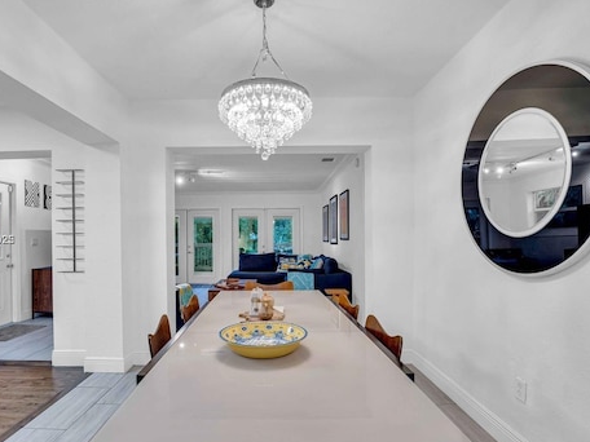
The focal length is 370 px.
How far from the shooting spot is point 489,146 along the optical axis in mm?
2256

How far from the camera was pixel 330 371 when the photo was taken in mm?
1192

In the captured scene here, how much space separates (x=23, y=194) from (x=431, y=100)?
17.0ft

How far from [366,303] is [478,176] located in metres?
1.64

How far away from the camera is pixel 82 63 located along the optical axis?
252 cm

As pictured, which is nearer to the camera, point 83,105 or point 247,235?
point 83,105

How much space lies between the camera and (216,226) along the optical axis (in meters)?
9.00

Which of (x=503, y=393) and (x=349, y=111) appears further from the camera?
(x=349, y=111)

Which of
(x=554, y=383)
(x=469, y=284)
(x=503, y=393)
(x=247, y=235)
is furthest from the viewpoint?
(x=247, y=235)

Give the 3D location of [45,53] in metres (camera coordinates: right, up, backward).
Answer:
(-1.47, 0.99, -2.09)

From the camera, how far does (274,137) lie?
2.20 metres

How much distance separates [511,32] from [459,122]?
2.01 feet

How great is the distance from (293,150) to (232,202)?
567 cm

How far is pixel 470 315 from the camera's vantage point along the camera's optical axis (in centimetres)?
249

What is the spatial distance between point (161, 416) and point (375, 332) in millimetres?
1182

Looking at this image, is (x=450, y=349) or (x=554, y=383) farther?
(x=450, y=349)

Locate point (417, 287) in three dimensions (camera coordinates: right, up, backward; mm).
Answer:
(1082, -607, -3364)

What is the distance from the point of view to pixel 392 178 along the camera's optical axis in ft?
11.4

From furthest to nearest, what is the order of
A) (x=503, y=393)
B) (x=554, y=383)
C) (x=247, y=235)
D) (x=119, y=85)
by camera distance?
(x=247, y=235) → (x=119, y=85) → (x=503, y=393) → (x=554, y=383)

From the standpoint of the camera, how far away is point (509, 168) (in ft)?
6.88

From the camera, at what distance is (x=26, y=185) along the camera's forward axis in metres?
4.86

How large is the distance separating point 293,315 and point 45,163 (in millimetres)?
5151

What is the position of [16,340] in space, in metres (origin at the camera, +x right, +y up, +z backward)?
(-3.21, -1.38, -3.86)
